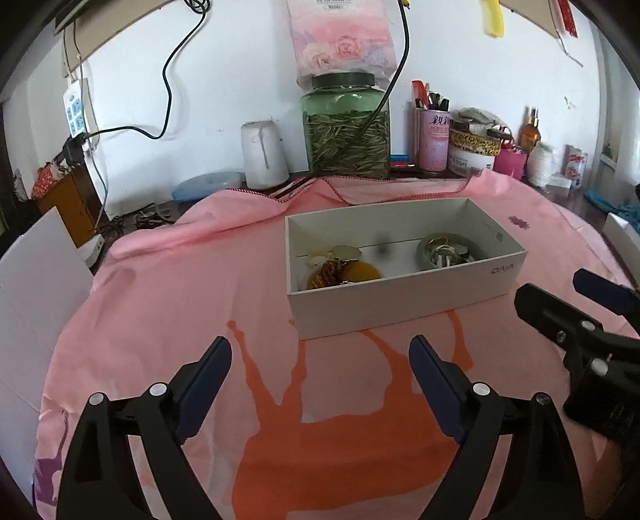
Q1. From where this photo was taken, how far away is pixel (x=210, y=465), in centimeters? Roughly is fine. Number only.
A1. 10

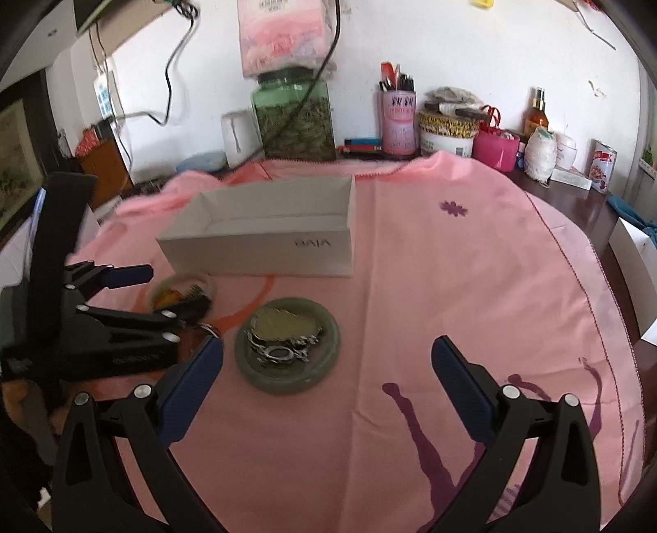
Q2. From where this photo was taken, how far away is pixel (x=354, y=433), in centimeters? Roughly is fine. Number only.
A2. 12

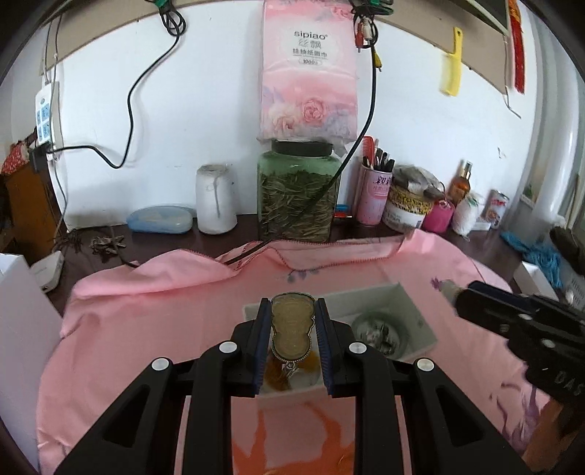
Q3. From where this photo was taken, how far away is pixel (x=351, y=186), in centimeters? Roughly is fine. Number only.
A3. 45

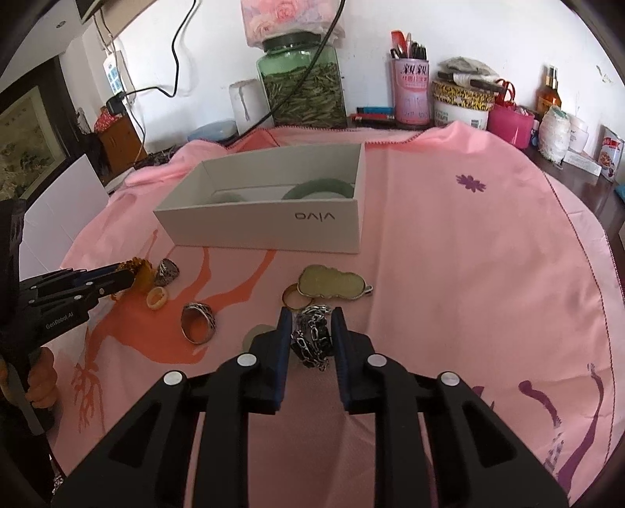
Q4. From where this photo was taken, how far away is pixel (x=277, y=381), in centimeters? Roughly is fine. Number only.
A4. 7

